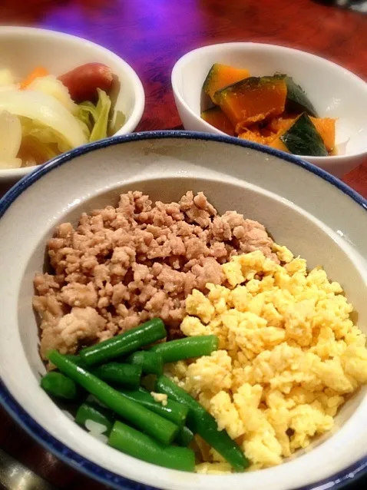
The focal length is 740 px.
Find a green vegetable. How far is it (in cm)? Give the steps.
Pixel: (117, 401)
Opposite edges: (48, 355), (173, 438)
Span in pixels = √((173 - 48)² + (438 - 355)²) = 150 px
Real span ≈ 5.7 cm
Distance from the camera = focal length × real span / span in pixels = 740 × 5.7 / 150 = 28.1 cm
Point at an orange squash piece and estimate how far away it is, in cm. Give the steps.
Pixel: (252, 100)
Opposite edges: (222, 109), (285, 91)
Span in pixels = √((285 - 222)² + (109 - 91)²) = 66 px
Real span ≈ 3.5 cm
Distance from the camera = focal length × real span / span in pixels = 740 × 3.5 / 66 = 39.2 cm
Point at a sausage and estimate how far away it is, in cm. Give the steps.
Pixel: (87, 81)
Opposite edges: (65, 86), (112, 74)
Span in pixels = √((112 - 65)² + (86 - 74)²) = 49 px
Real span ≈ 2.6 cm
Distance from the camera = focal length × real span / span in pixels = 740 × 2.6 / 49 = 39.3 cm
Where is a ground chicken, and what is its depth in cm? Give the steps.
Pixel: (135, 265)
Opposite edges: (36, 309), (255, 221)
Span in pixels = √((255 - 36)² + (309 - 221)²) = 236 px
Real span ≈ 10.0 cm
Distance from the camera = focal length × real span / span in pixels = 740 × 10.0 / 236 = 31.4 cm
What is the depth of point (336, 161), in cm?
36.6
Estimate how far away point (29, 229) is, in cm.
30.5
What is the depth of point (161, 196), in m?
0.343
